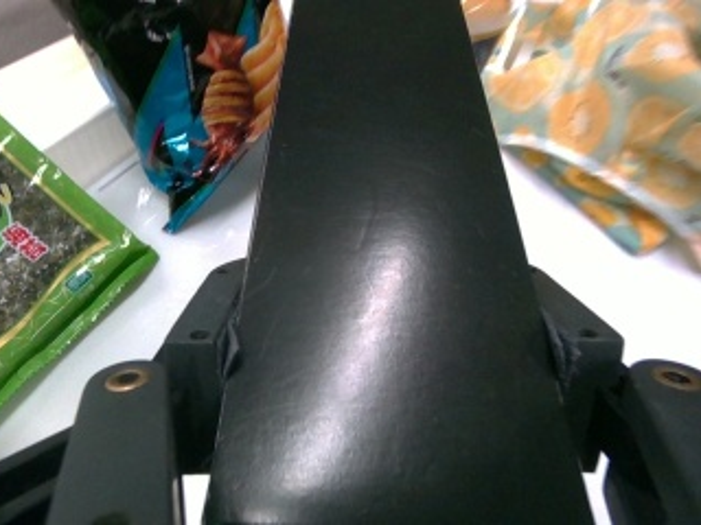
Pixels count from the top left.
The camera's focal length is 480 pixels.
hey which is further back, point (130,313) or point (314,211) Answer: Point (130,313).
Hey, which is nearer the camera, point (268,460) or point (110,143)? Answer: Point (268,460).
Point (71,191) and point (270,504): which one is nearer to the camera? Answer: Point (270,504).
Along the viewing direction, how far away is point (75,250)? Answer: ~228mm.
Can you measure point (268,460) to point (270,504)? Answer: ~5mm.
